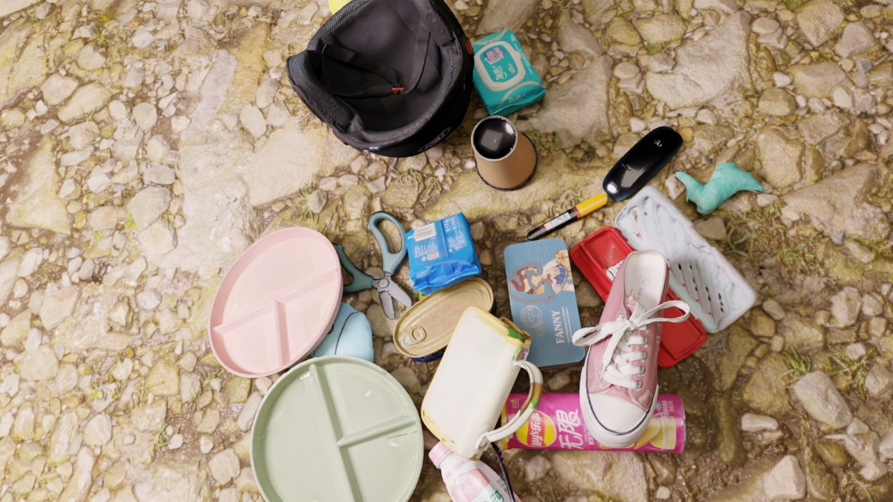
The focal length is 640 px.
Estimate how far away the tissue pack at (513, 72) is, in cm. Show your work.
Edges: (486, 35), (521, 108)
True size: about 12.3 cm
Size in the image = sqrt((521 - 486)^2 + (108 - 35)^2) = 81 px
Distance = focal length * true size / size in the image = 640 * 12.3 / 81 = 97.2 cm
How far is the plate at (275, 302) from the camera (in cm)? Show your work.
Edges: (275, 231), (275, 374)
True size: about 20.4 cm
Size in the image = 374 - 231 = 143 px
Distance = focal length * true size / size in the image = 640 * 20.4 / 143 = 91.3 cm
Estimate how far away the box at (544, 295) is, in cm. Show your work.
Edges: (532, 241), (553, 367)
True size: about 16.8 cm
Size in the image = sqrt((553 - 532)^2 + (367 - 241)^2) = 128 px
Distance = focal length * true size / size in the image = 640 * 16.8 / 128 = 84.0 cm
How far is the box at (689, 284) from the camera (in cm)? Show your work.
Edges: (622, 208), (726, 328)
True size: about 20.4 cm
Size in the image = sqrt((726 - 622)^2 + (328 - 208)^2) = 159 px
Distance = focal length * true size / size in the image = 640 * 20.4 / 159 = 82.1 cm
